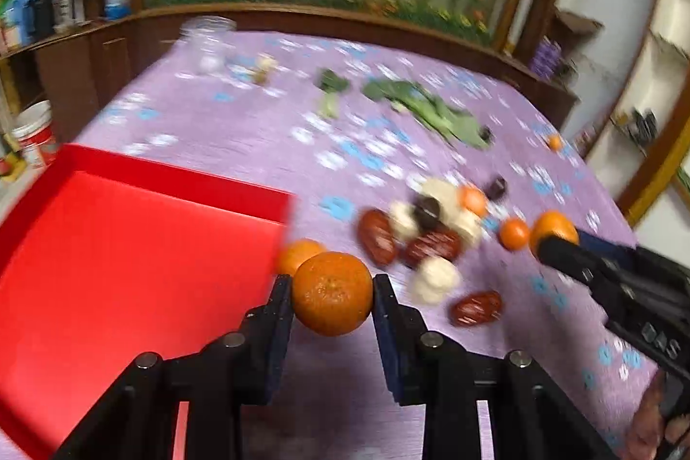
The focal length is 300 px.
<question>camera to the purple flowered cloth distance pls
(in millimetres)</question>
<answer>Roughly 291 mm.</answer>
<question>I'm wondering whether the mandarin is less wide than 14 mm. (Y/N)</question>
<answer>N</answer>
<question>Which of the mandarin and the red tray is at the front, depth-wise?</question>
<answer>The mandarin is nearer the lens.</answer>
